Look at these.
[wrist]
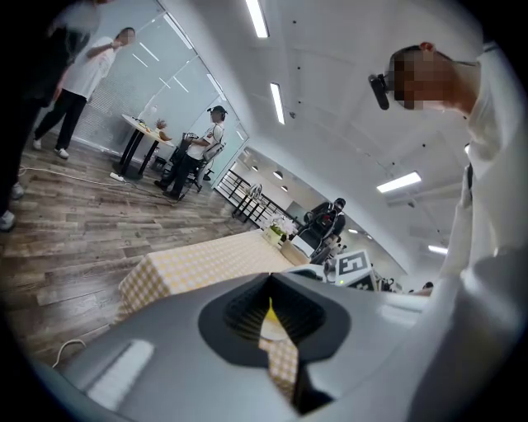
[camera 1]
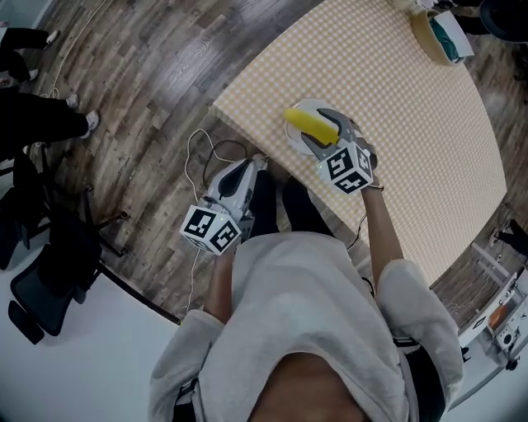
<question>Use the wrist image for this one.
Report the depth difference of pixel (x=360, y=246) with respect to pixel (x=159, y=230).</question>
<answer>Behind pixel (x=159, y=230), at a greater camera distance, sits pixel (x=360, y=246), by 3.1 meters.</answer>
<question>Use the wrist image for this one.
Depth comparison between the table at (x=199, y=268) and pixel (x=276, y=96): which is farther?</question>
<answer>When the table at (x=199, y=268) and pixel (x=276, y=96) are compared by camera distance, the farther is pixel (x=276, y=96).</answer>
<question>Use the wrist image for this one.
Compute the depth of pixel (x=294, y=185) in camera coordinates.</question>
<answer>Pixel (x=294, y=185) sits 4.8 meters from the camera.</answer>
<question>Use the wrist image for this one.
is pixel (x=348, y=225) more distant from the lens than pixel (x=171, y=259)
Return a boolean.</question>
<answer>True</answer>
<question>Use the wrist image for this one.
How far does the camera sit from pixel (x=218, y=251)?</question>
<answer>The camera depth at pixel (x=218, y=251) is 0.3 meters.</answer>
